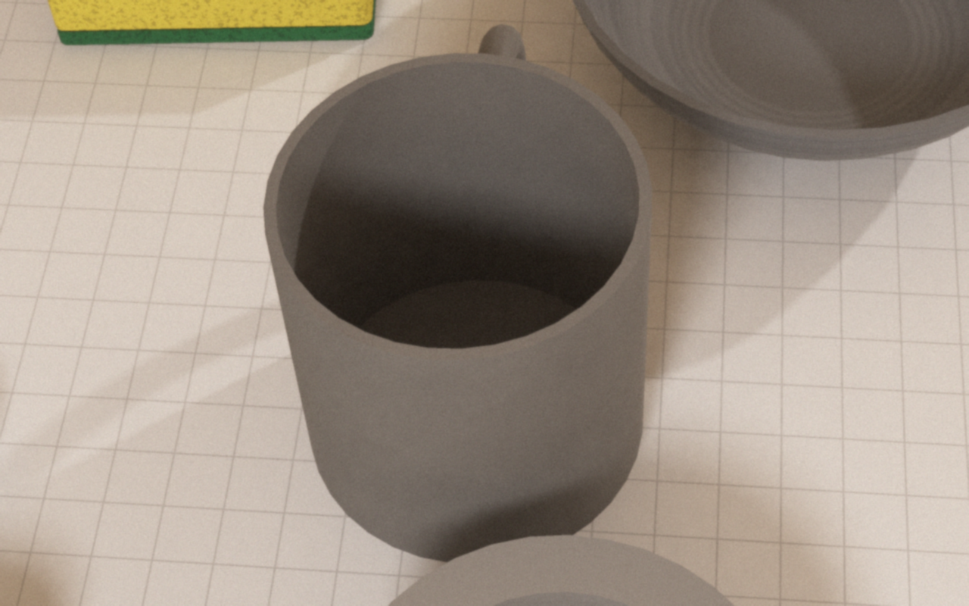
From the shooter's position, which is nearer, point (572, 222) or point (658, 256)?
point (572, 222)

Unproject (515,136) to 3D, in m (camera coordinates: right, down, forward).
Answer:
(0.008, -0.043, 0.517)

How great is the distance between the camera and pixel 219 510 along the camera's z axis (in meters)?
0.536

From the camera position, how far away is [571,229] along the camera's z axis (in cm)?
53.6

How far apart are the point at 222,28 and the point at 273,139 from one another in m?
0.045

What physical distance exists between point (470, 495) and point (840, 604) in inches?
3.96

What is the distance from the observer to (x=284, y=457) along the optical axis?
54.5 cm

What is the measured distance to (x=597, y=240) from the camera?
1.733 ft

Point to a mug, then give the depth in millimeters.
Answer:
[465, 259], 564 millimeters

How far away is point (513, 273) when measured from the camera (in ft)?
1.859

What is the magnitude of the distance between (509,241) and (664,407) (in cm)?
6.2

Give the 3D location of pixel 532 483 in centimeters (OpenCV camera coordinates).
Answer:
(1.2, 4.5, 49.6)

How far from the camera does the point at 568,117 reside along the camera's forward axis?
19.66 inches

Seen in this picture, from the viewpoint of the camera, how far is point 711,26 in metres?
0.624

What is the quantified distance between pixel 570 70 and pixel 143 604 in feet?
0.703

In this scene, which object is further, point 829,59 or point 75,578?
point 829,59

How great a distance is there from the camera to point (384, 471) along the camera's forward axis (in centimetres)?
49.5

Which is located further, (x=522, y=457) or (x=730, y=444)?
(x=730, y=444)
